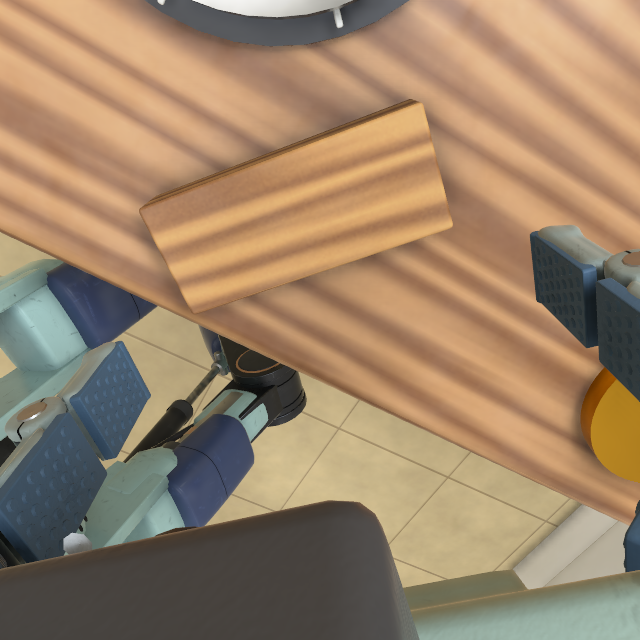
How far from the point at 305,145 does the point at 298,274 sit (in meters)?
0.062

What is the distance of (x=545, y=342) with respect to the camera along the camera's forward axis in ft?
0.999

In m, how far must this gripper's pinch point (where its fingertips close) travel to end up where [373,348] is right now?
0.139

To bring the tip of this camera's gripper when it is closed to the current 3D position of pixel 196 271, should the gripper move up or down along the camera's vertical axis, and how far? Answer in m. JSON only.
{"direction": "up", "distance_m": 0.024}

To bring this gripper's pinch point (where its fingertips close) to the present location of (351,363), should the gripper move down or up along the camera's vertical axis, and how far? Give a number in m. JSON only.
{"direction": "down", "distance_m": 0.027}

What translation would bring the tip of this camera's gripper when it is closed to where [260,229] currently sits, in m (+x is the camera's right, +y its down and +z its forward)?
(-0.031, -0.044, 0.072)

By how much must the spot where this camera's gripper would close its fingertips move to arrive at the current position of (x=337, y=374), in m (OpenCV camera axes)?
(0.009, 0.034, 0.142)

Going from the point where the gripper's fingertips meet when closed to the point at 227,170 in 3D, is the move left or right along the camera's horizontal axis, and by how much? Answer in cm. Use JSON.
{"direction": "left", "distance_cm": 4.7}

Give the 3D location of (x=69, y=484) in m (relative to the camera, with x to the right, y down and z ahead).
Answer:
(-0.066, 0.043, 0.133)

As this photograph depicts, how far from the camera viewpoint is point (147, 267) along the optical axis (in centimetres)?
28.3

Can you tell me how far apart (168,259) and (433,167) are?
13.4cm

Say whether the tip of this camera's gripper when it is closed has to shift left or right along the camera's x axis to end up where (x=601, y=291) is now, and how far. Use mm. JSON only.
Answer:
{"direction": "right", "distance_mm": 65}

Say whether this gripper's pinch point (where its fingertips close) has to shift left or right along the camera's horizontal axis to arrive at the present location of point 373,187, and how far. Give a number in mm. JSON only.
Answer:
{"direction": "right", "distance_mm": 23}

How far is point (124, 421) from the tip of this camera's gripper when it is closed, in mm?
73

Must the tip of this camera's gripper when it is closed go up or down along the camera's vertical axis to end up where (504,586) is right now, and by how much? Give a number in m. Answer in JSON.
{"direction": "down", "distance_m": 0.027}

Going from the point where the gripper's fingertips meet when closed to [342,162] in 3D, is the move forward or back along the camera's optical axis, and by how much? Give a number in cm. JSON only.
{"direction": "forward", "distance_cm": 5.8}

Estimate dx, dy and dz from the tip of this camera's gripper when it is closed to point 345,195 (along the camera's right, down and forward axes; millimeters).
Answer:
(10, -58, 65)

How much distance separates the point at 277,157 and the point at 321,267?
0.057 m

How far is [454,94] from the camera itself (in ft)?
0.800

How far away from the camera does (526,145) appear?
25.4cm
